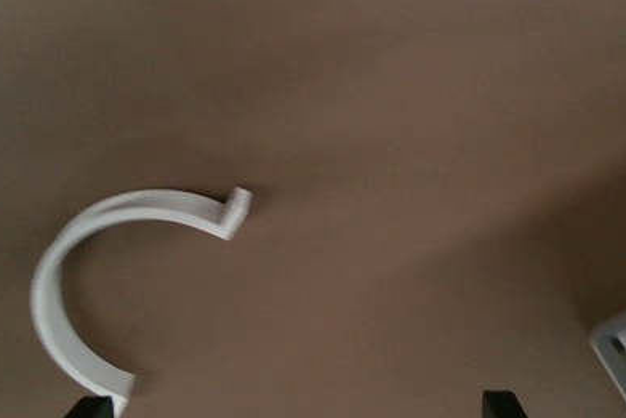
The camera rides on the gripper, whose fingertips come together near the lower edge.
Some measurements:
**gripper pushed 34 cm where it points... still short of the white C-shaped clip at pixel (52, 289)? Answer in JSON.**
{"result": false}

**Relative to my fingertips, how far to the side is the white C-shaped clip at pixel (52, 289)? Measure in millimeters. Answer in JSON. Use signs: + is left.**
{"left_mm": 179}

